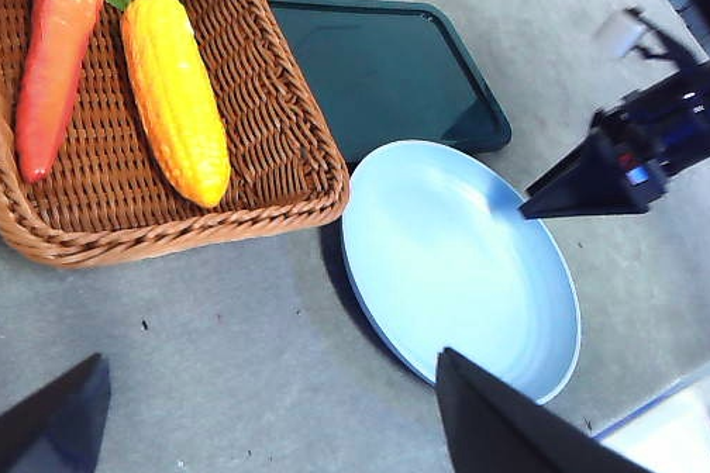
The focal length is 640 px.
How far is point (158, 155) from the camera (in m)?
0.358
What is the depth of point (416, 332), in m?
0.421
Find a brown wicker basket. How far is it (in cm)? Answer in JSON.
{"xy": [106, 207], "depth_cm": 35.3}
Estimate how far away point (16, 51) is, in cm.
37.6
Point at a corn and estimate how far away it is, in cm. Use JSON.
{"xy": [169, 79], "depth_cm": 35.9}
